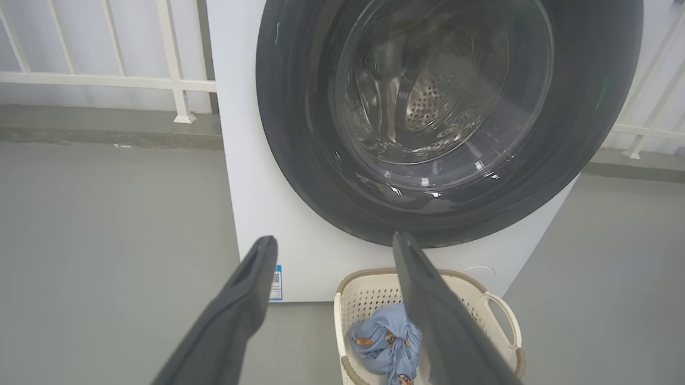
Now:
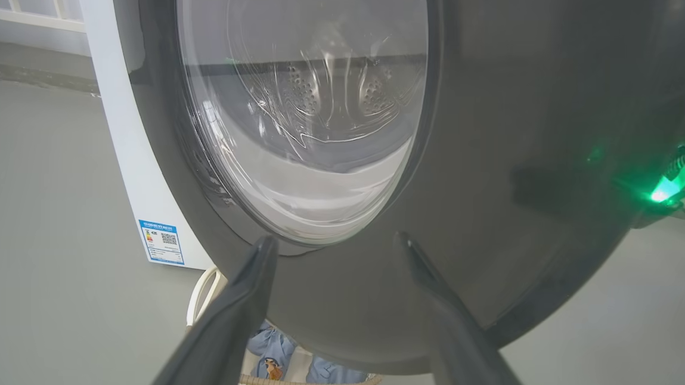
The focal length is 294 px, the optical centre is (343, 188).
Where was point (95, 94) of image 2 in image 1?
[120, 144]
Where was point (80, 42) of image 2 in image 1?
[87, 95]
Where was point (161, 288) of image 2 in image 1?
[265, 327]
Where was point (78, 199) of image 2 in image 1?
[147, 254]
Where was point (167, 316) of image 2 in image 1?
[282, 354]
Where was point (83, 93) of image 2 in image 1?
[107, 145]
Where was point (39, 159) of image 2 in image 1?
[90, 219]
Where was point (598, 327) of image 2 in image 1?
[647, 293]
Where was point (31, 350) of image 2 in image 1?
out of view
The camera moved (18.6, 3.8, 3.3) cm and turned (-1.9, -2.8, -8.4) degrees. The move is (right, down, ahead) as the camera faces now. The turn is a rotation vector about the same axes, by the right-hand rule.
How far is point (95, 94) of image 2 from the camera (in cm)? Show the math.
Match in image 1: (120, 144)
Lens distortion: too large to triangulate
Estimated depth ≈ 109.4 cm
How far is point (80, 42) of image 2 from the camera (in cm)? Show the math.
Match in image 1: (87, 95)
Lens distortion: too large to triangulate
Estimated depth ≈ 112.0 cm
